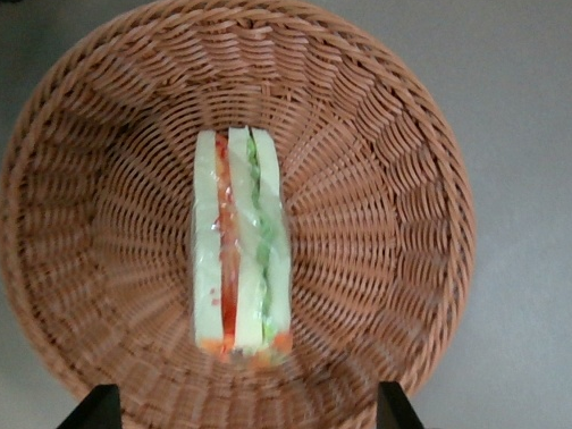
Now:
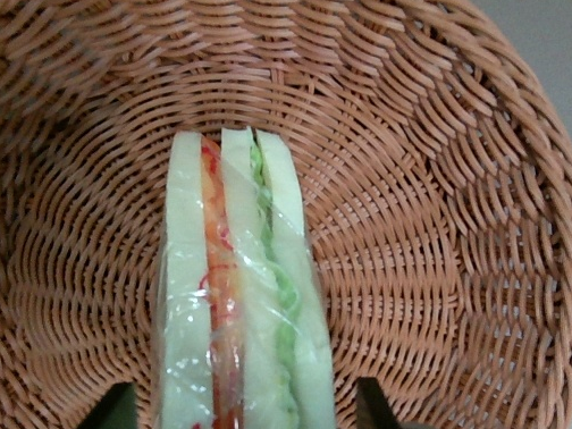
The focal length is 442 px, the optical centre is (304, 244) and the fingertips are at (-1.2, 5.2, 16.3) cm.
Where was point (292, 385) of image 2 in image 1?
[265, 274]
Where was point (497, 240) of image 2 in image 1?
[416, 197]
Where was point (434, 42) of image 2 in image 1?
[360, 69]
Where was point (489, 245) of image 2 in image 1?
[412, 202]
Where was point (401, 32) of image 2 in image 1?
[340, 62]
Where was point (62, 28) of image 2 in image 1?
[127, 69]
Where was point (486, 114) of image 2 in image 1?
[398, 113]
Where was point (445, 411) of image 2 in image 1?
[388, 318]
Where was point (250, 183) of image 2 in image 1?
[246, 163]
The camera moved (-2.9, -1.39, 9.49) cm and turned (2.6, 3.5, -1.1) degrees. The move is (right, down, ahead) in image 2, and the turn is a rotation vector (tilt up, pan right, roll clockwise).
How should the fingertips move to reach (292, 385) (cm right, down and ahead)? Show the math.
Same point in image 1: (265, 274)
Lens distortion: small
With the camera's turn undone = (265, 274) rotated by (-2.6, -3.5, 1.1) degrees = (237, 294)
Parallax in y = 294 − 385 = -91 px
Pixels from centre = 294 − 244 = 50 px
Depth = (focal length × move down − pixels from centre × move ahead) / parallax = (442 × (-1.39) − 50 × 9.49) / (-91) = (-614.38 − 474.5) / (-91) = -1088.88 / (-91) = 12.0 cm
Right of the camera = (x − centre x) × depth / focal length = (292 − 304) × 12.0 / 442 = -0.3 cm
Down from the camera = (y − centre y) × depth / focal length = (385 − 244) × 12.0 / 442 = 3.8 cm
From the fingertips = (right, down, depth) − fingertips = (-0.3, 3.8, 12.0) − (-1.2, 5.2, 16.3) = (0.9, -1.4, -4.3) cm
Between the fingers? no
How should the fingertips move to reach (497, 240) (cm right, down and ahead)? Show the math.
Same point in image 1: (416, 197)
Lens distortion: small
With the camera's turn undone = (416, 197) rotated by (-2.6, -3.5, 1.1) degrees = (388, 220)
Parallax in x = 388 − 497 = -109 px
Pixels from centre = 388 − 304 = 84 px
Depth = (focal length × move right − pixels from centre × move ahead) / parallax = (442 × (-2.9) − 84 × 9.49) / (-109) = (-1281.8 − 797.16) / (-109) = -2078.96 / (-109) = 19.1 cm
Right of the camera = (x − centre x) × depth / focal length = (497 − 304) × 19.1 / 442 = 8.3 cm
Down from the camera = (y − centre y) × depth / focal length = (240 − 244) × 19.1 / 442 = -0.2 cm
From the fingertips = (right, down, depth) − fingertips = (8.3, -0.2, 19.1) − (-1.2, 5.2, 16.3) = (9.5, -5.4, 2.8) cm
Between the fingers? no
